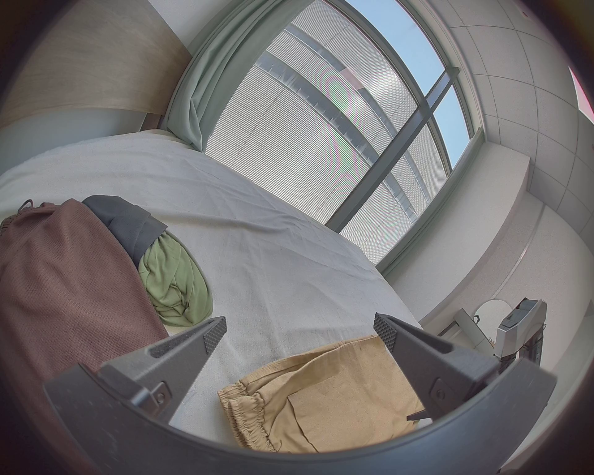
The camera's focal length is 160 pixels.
Would you say the spot at pixel (269, 193) sits under 30 inches away from the camera? Return a boolean.
false
Estimate, in the real 3D scene, the distance from the spot at pixel (269, 193) to the spot at pixel (442, 220). (in inches)
about 82 inches
What is the distance between the camera and the spot at pixel (299, 126) (inches)?
about 39 inches
I'm wondering how far the spot at pixel (299, 126) is from the spot at pixel (393, 276). (in inches)
about 79 inches
Does the spot at pixel (221, 294) or the spot at pixel (442, 220) sit farther from the camera?
the spot at pixel (442, 220)
What depth does the camera see the spot at pixel (356, 106) at (inches)?
about 39 inches
